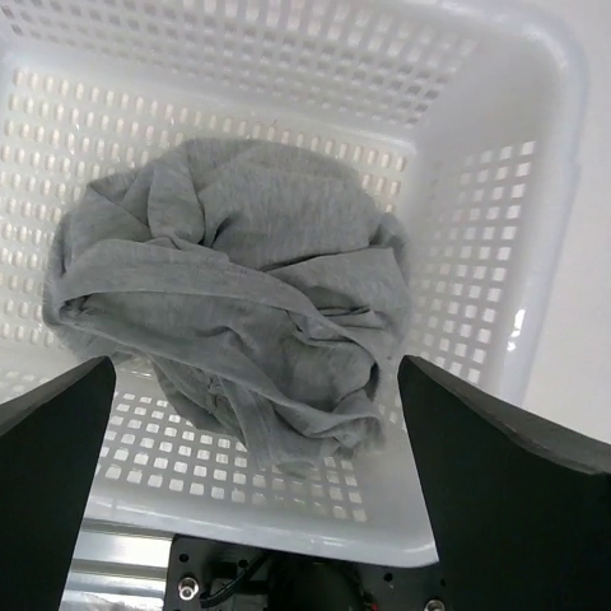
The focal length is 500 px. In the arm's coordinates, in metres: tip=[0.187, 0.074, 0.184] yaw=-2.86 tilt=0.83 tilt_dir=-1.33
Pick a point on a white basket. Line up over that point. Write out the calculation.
White basket: at (493, 91)
Where the gripper would land: (247, 335)
Offset right in the picture ~ 0.125 m
Offset up in the picture ~ 0.123 m
Picture right, in the arm's axes = (cos(yaw), sin(yaw)) = (cos(-2.86), sin(-2.86)) = (-0.961, -0.278)
Picture up, in the arm's axes = (-sin(yaw), cos(yaw)) = (0.278, -0.961)
Move = offset right * picture right + offset up * picture up = 0.125 * (-0.961, -0.278) + 0.123 * (0.278, -0.961) = (-0.086, -0.153) m
New position = tip + move = (0.187, 0.074) + (-0.086, -0.153) = (0.101, -0.079) m
Distance to move = sqrt((-0.086)**2 + (-0.153)**2) = 0.176 m
Lined up before the move (within 0.02 m)? 0.176 >= 0.02, so no
